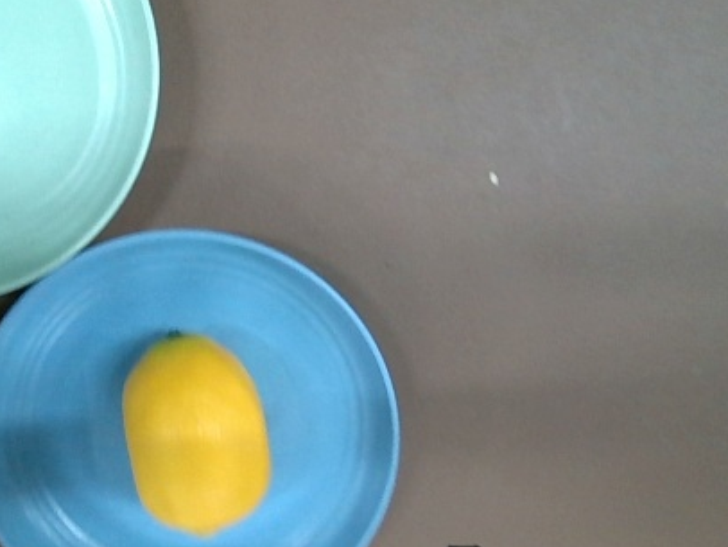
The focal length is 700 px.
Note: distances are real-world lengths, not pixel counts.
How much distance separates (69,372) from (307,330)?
11.5 centimetres

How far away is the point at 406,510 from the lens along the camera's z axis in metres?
0.355

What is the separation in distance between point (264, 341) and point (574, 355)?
6.09 inches

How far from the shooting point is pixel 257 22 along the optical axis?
31.3 centimetres

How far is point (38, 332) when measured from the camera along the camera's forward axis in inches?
11.89

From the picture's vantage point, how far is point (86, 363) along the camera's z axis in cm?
31.5

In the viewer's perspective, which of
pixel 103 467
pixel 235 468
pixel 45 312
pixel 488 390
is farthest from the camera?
pixel 488 390

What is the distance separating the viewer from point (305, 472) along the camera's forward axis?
0.336 m

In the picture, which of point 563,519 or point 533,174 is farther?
point 563,519

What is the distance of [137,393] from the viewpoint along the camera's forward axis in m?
0.279

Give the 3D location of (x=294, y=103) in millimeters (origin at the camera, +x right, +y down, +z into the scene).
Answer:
(-32, -78, 320)

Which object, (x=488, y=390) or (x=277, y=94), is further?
(x=488, y=390)

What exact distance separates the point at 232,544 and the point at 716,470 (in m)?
0.254

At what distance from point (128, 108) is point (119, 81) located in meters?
0.014

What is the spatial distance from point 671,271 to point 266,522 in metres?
0.235

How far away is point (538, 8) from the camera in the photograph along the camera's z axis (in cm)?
33.1

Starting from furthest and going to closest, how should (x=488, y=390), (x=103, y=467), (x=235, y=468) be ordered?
(x=488, y=390), (x=103, y=467), (x=235, y=468)

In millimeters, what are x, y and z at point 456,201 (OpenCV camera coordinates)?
(43, -34, 338)

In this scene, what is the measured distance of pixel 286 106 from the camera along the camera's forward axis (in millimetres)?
320

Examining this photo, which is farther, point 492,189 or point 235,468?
point 492,189

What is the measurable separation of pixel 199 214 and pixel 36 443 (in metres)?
0.134

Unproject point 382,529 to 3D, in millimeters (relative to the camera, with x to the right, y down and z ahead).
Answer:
(9, 132, 354)

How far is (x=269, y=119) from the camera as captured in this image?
32.0 cm
